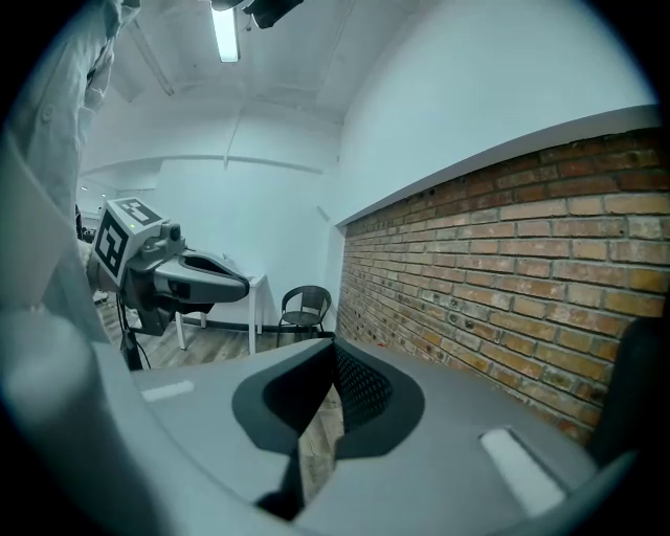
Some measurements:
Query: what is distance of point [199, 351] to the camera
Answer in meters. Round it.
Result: 1.2 m.
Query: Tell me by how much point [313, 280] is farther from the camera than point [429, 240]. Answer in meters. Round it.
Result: 1.2 m.
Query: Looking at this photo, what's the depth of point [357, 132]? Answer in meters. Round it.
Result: 1.4 m.
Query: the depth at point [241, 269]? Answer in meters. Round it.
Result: 1.7 m.
